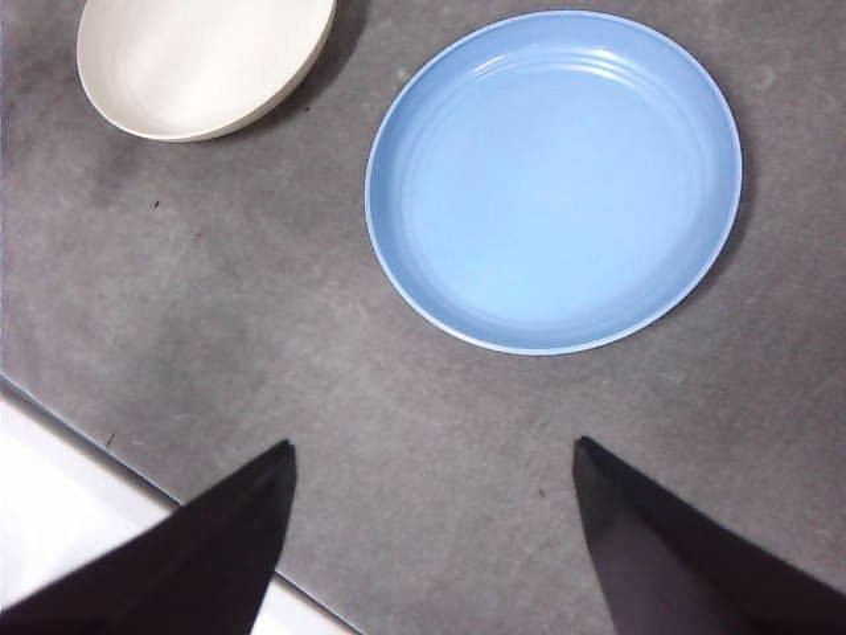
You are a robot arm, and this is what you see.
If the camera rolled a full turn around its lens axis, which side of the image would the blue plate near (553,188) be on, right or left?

right

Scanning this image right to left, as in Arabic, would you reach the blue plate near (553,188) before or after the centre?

before

